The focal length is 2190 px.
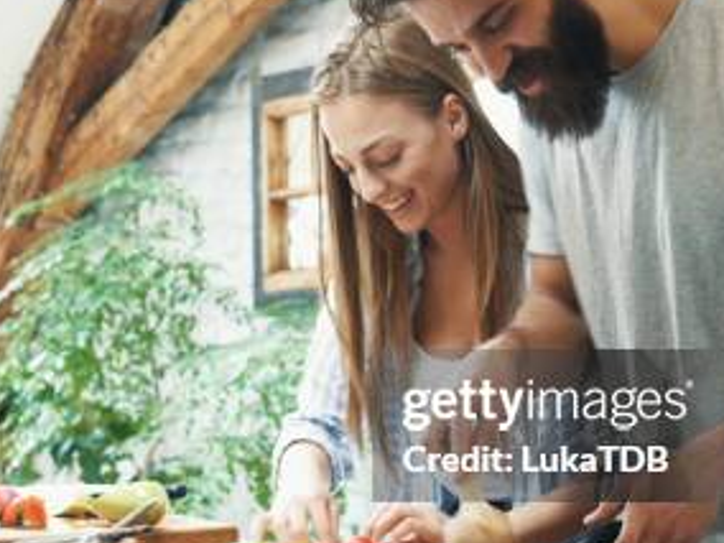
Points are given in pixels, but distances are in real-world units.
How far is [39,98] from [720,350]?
5258mm

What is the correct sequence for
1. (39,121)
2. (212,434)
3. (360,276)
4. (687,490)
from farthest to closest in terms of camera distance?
(39,121) > (212,434) > (360,276) > (687,490)

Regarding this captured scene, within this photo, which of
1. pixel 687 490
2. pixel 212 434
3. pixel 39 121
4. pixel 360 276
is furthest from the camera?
pixel 39 121

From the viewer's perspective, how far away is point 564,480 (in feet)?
8.66

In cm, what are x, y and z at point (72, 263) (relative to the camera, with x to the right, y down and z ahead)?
(-86, -2, 647)

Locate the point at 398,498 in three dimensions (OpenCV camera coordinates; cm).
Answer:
(5, 30, 289)

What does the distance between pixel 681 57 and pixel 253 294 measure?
460 cm

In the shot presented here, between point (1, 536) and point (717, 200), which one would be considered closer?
point (717, 200)

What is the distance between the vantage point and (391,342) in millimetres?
2905

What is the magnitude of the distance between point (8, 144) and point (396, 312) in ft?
15.8

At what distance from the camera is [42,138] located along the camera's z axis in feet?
24.2

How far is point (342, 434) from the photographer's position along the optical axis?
3.06 metres

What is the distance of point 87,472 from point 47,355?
14.8 inches

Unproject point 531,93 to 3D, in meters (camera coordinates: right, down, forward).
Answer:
(0.19, -0.20, 2.43)

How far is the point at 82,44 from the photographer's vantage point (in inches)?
282

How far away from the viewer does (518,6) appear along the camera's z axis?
2396mm

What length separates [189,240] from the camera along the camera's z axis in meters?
7.25

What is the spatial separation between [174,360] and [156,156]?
1289 mm

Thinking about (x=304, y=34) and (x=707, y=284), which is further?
(x=304, y=34)

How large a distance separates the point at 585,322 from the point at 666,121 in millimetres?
357

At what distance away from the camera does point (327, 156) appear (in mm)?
2962

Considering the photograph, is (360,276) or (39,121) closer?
(360,276)

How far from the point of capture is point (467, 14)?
2389 mm
